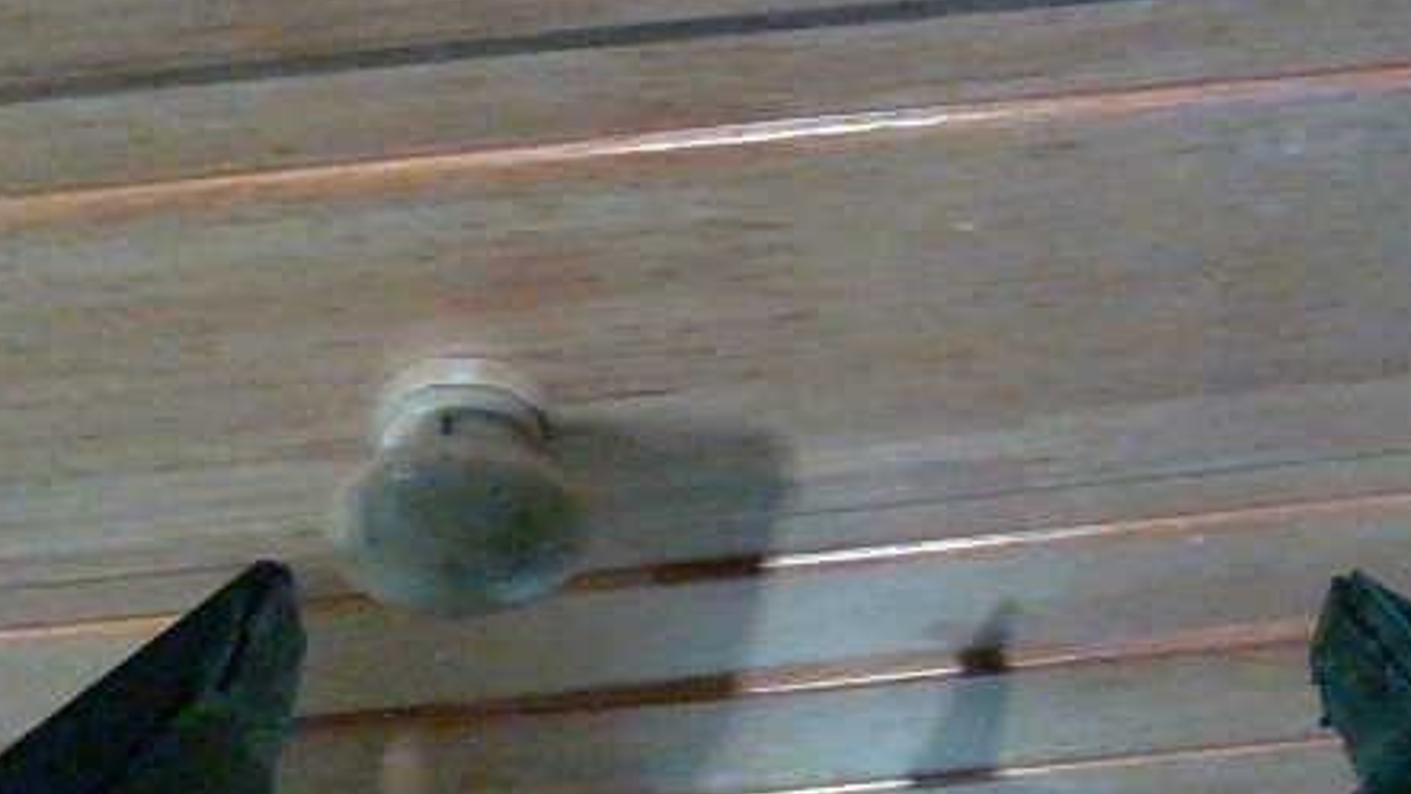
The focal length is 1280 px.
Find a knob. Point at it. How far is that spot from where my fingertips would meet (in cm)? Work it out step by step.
Where the fingertips would meet: at (802, 620), depth ≈ 10.2 cm
Knob: at (459, 523), depth ≈ 11.4 cm
Ahead = object depth - fingertip depth = 11.4 - 10.2 = 1.2 cm
Right of the fingertips ≈ -2.9 cm
Down from the fingertips ≈ -0.6 cm
Total distance = sqrt(ahead^2 + right^2 + down^2) = sqrt(1.2^2 + (-2.9)^2 + (-0.6)^2) = 3.2 cm
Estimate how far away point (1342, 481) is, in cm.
14.4
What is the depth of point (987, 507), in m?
0.142
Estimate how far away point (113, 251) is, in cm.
10.2
